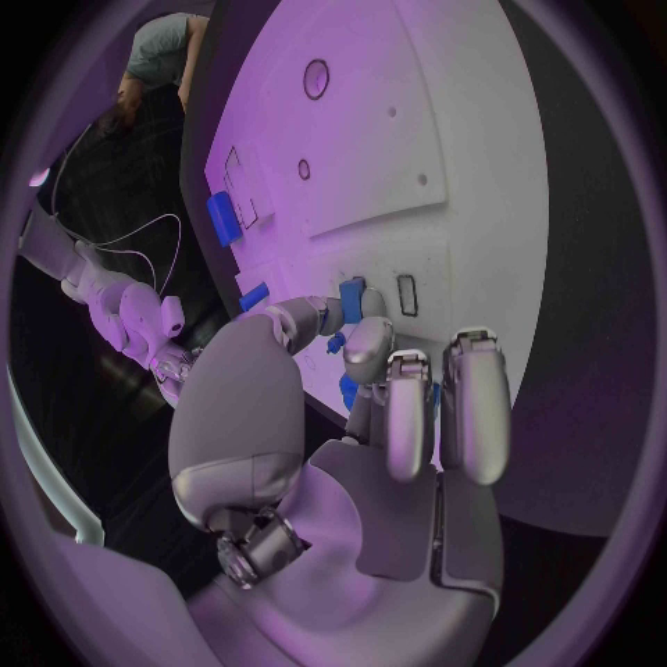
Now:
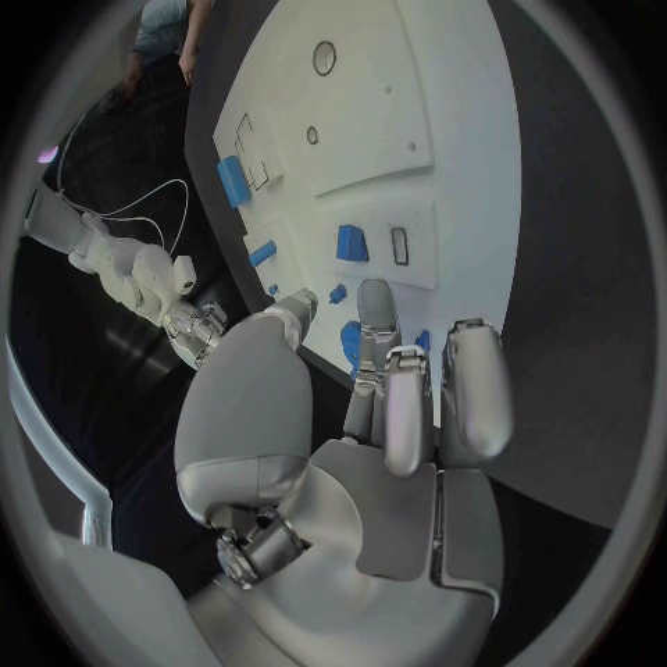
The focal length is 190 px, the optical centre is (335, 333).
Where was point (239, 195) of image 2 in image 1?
[230, 233]
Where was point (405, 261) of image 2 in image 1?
[413, 312]
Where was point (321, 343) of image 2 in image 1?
[319, 388]
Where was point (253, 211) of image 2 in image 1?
[245, 250]
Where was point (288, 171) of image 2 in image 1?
[279, 209]
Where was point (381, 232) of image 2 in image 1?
[385, 280]
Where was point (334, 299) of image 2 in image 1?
[332, 348]
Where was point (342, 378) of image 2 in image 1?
[342, 423]
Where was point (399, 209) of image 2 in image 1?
[407, 253]
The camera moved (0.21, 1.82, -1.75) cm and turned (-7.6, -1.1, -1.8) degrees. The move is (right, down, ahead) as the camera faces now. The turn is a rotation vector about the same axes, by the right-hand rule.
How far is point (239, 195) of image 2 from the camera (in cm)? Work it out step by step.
In image 1: (230, 233)
Lens distortion: too large to triangulate
Depth: about 22.6 cm
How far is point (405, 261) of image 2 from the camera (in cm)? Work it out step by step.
In image 1: (413, 312)
Lens distortion: too large to triangulate
Depth: about 13.3 cm
